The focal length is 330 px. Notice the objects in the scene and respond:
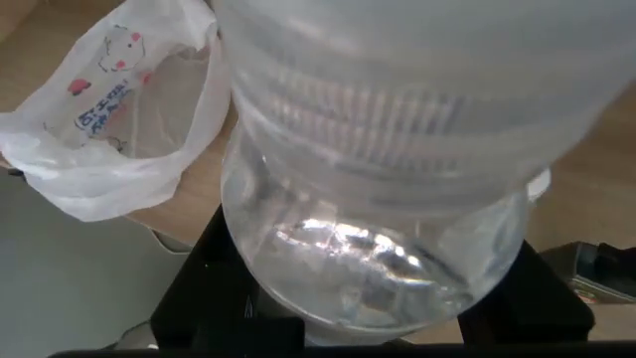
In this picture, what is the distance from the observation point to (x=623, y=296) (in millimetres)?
277

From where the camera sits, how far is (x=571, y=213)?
40.8 cm

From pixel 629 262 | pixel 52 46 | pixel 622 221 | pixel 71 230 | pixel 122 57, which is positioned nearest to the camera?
pixel 629 262

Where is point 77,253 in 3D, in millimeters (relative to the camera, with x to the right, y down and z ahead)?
(-921, 288, 1230)

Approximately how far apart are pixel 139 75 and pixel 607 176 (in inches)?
27.82

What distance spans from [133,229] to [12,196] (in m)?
0.62

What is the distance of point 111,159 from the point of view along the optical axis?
1.119ft

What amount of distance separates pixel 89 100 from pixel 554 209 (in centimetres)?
66.4

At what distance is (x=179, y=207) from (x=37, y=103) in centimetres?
21.3

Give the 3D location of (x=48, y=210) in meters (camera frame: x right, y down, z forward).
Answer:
(-1.102, 0.133, 1.313)

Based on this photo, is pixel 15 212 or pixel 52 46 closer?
pixel 52 46

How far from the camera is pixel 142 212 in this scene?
47.1 cm

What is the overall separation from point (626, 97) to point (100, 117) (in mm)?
773

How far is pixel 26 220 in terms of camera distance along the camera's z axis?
1308 mm

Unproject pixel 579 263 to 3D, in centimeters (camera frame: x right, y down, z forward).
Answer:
(23.9, 7.7, 29.1)

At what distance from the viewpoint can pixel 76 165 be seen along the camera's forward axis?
320 mm

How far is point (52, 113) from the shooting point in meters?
0.43

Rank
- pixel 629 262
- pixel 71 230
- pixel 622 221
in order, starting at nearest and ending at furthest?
pixel 629 262 → pixel 622 221 → pixel 71 230

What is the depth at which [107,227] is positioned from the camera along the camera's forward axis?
1.25 m

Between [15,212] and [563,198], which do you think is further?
[15,212]

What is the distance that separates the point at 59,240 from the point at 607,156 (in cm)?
165.1

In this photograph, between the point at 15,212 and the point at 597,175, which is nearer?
the point at 597,175

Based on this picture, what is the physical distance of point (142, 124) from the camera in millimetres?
523
